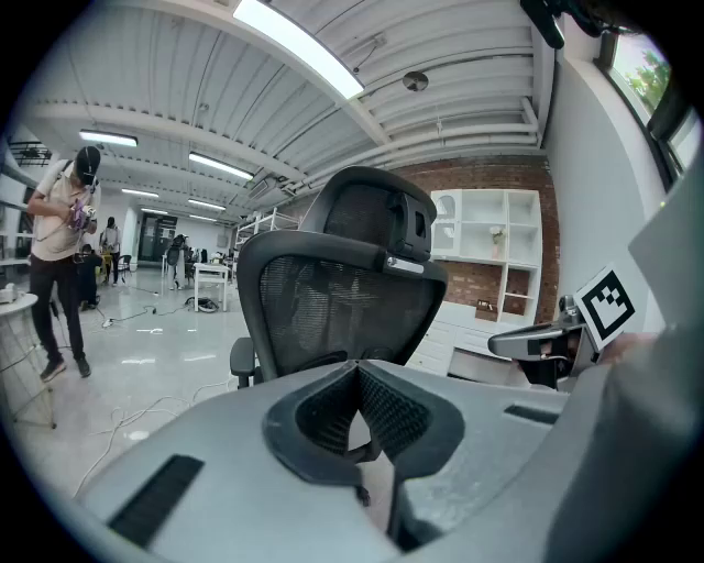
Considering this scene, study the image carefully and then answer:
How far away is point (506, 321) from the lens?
3.634 ft

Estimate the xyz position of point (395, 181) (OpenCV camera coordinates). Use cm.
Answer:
(7.6, -18.0, 27.8)

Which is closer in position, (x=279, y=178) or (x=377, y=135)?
(x=377, y=135)

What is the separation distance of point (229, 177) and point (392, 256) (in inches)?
196.59

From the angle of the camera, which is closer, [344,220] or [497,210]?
[344,220]

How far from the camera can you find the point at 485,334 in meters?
0.89

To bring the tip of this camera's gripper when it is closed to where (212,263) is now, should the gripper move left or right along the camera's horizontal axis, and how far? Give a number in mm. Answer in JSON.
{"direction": "left", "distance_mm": 2821}

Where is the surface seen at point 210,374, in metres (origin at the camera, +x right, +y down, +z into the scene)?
(-1.338, 0.894, 1.135)

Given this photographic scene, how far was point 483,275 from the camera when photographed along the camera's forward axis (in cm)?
142.4

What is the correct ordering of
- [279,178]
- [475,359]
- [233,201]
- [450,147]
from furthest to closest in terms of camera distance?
[233,201], [279,178], [450,147], [475,359]

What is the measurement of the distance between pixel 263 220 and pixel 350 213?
3.64 metres

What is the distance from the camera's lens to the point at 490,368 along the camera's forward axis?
1.02 m

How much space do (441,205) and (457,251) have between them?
0.48m

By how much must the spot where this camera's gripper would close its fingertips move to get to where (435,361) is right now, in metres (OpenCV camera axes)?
(0.585, 0.553, 0.969)

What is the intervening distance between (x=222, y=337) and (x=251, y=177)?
279.5 cm

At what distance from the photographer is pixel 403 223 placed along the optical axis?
0.27 m

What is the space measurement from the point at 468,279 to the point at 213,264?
4031 millimetres

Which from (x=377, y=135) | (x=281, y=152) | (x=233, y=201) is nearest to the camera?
(x=377, y=135)

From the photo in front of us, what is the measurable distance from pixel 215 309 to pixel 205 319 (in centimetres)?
40.9

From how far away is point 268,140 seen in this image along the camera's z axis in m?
2.05

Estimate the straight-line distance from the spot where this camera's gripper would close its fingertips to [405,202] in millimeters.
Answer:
251

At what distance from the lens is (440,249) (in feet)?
4.65

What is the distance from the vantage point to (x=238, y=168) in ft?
7.55

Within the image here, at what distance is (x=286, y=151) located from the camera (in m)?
2.37

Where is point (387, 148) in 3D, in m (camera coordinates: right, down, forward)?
(0.400, -1.556, 1.672)

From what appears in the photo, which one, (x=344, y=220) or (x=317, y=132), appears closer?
(x=344, y=220)

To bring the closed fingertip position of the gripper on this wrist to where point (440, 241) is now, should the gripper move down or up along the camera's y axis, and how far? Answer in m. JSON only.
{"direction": "up", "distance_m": 0.403}
